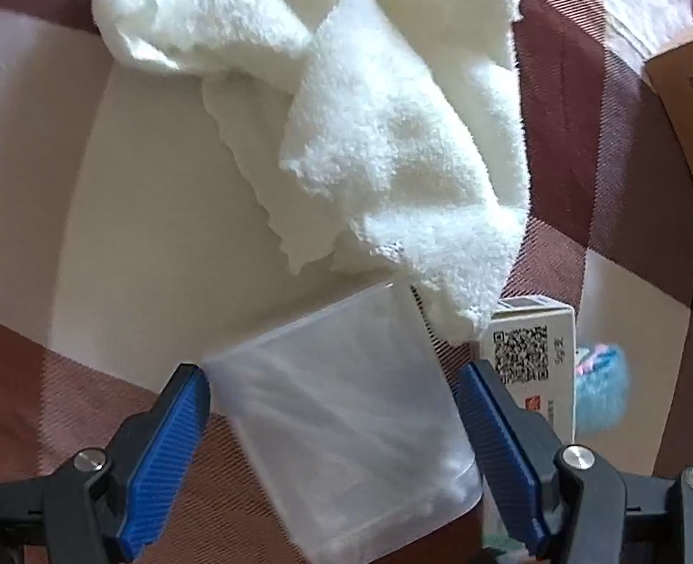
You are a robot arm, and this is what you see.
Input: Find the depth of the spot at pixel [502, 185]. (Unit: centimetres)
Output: 12.9
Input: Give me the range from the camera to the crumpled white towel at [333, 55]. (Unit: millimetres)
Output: 101
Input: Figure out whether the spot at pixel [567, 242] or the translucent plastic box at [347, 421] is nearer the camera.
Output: translucent plastic box at [347, 421]
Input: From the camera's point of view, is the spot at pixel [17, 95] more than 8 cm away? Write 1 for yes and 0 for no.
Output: 1
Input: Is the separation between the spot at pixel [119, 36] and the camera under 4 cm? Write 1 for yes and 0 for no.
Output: 0
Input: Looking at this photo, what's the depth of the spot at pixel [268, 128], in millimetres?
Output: 133
